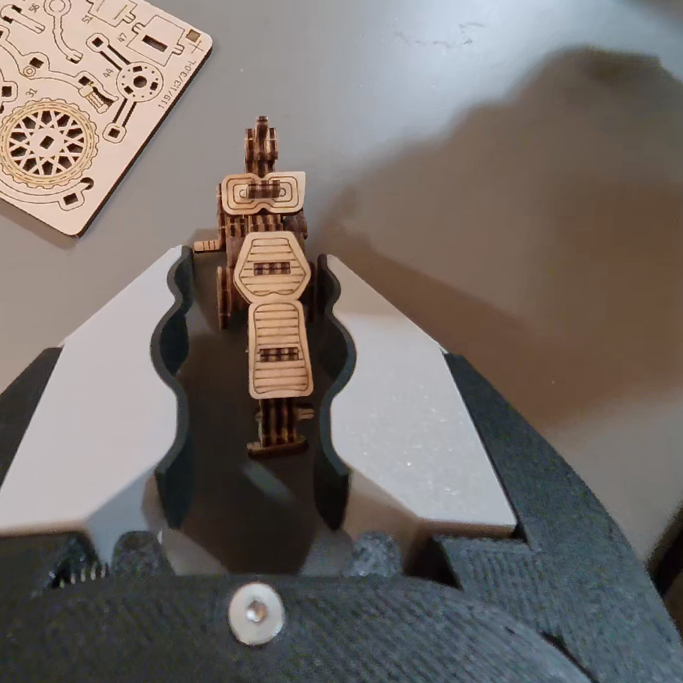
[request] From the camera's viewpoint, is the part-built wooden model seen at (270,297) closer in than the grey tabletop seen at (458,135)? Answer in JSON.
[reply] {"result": true}
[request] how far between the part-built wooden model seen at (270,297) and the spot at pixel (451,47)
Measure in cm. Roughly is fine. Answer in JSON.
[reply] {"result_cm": 14}
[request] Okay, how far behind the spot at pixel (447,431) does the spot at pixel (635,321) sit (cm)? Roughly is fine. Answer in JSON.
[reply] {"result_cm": 10}
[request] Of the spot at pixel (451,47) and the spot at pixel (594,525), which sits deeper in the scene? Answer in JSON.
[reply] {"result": "spot at pixel (451,47)"}
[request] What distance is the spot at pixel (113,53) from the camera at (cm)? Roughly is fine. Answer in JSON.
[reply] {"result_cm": 14}
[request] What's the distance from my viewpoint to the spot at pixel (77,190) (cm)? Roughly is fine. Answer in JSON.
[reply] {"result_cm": 14}
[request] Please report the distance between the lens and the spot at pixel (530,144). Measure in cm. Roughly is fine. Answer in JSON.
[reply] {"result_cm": 18}
